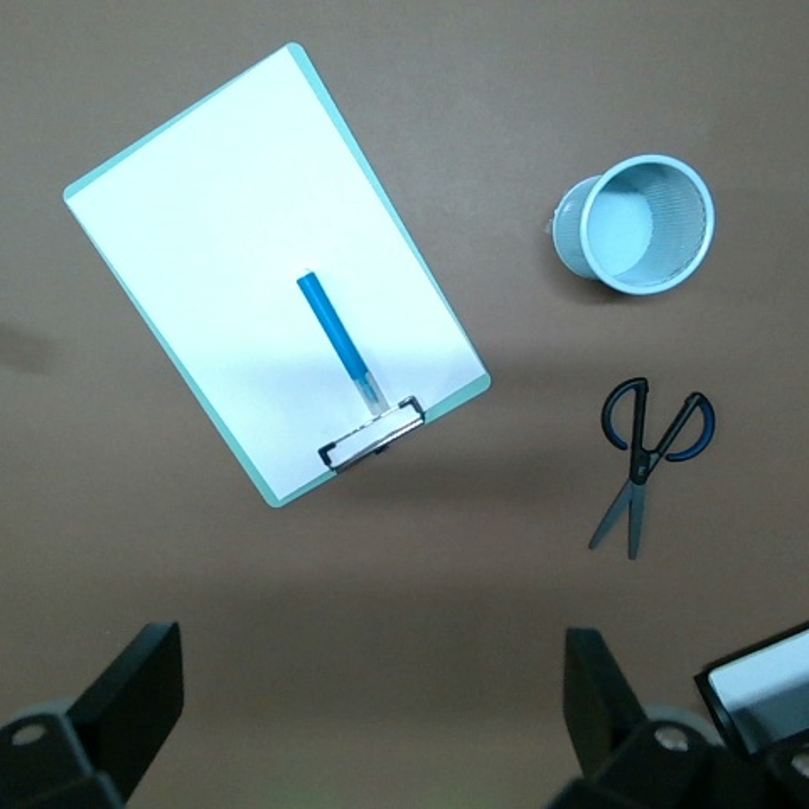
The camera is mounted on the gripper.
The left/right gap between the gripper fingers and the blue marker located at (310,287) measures 7.4 cm to the left.
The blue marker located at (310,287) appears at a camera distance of 51.9 cm.
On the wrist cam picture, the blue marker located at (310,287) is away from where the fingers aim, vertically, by 11.3 cm up.
